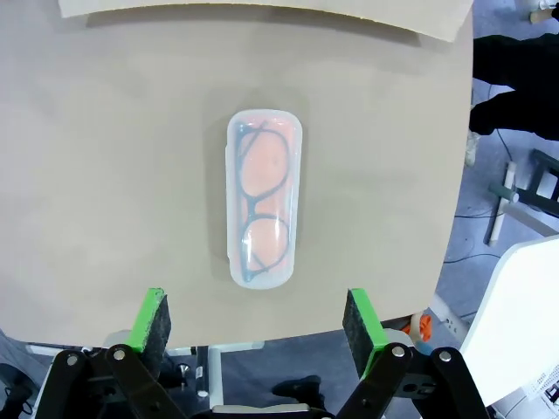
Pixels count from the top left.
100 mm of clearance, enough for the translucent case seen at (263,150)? yes
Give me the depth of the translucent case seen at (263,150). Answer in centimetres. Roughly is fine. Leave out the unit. 26
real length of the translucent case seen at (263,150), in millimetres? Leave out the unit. 159
